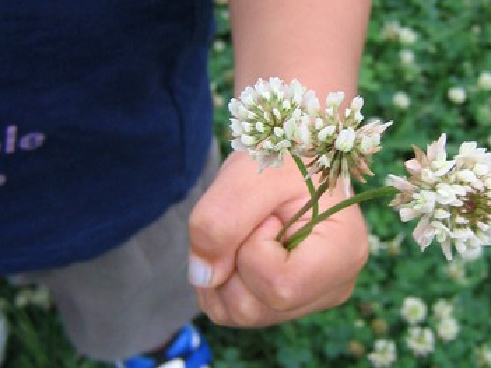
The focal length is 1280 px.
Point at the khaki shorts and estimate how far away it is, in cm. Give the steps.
Position in the image: (130, 286)
Edges: (74, 344), (217, 149)
Apparent size = sqrt((217 - 74)**2 + (344 - 149)**2) = 242 px
Physical size ~ 15.5 cm
Depth = focal length * physical size / apparent size = 1280 * 15.5 / 242 = 82.0 cm
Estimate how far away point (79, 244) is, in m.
0.727
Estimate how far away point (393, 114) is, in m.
1.018
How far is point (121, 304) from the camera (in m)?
0.820
